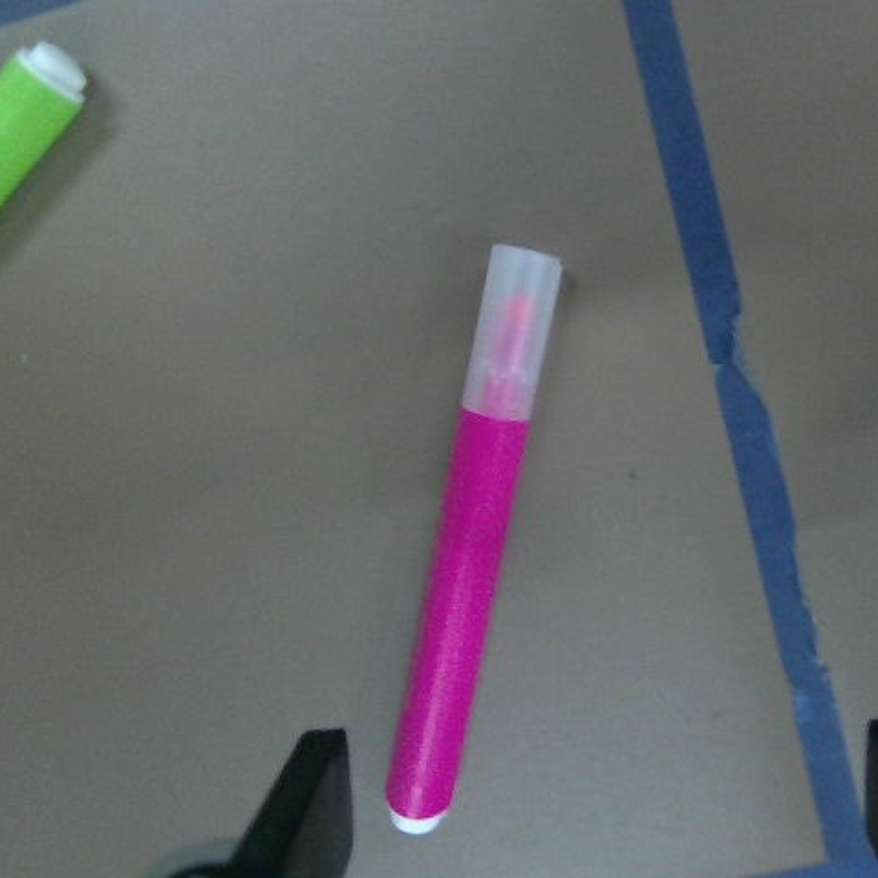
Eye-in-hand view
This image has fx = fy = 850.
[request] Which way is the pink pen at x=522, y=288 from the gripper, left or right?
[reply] left
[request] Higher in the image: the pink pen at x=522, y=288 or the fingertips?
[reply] the pink pen at x=522, y=288
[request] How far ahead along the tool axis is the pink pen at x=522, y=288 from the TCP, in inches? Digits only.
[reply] 0.9
